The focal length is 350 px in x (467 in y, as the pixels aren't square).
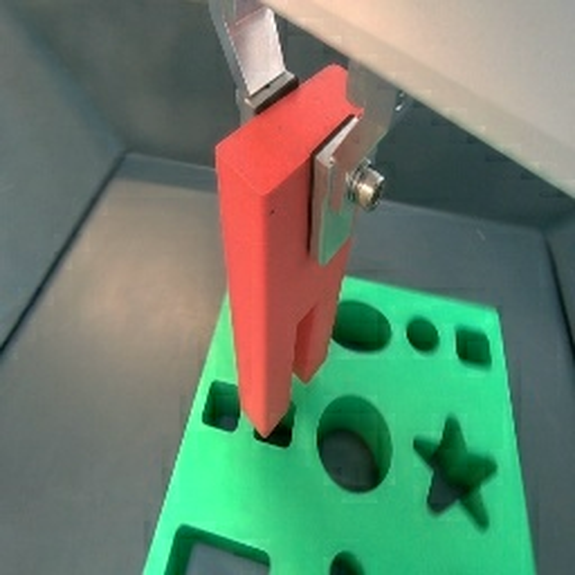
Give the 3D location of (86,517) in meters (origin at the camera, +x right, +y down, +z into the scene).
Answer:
(-0.152, 0.135, 0.271)

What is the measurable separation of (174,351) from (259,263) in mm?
239

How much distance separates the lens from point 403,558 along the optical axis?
0.214 metres

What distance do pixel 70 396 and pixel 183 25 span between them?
12.09 inches

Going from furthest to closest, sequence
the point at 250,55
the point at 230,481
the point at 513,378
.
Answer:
the point at 513,378, the point at 230,481, the point at 250,55

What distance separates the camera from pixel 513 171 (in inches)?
15.08

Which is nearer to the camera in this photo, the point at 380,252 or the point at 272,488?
the point at 272,488

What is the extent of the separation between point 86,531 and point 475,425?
29.8 cm

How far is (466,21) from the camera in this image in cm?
6.4

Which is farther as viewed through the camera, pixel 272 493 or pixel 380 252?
pixel 380 252

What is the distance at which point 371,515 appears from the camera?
226mm

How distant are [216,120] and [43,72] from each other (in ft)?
0.708

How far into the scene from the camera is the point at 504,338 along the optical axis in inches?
13.50

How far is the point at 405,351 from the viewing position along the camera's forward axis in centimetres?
28.1

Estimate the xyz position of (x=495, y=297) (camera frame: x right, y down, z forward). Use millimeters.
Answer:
(225, 8, 366)

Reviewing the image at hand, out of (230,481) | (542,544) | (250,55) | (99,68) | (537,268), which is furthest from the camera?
(99,68)

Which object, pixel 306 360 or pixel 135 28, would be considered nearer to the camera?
pixel 306 360

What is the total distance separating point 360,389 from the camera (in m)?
0.266

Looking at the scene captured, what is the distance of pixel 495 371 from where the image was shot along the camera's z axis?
10.69 inches

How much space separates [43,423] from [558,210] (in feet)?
1.801

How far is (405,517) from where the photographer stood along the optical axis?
225mm

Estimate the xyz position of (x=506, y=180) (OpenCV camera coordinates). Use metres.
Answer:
(0.253, -0.090, 0.389)

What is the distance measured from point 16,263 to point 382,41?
1.361 ft
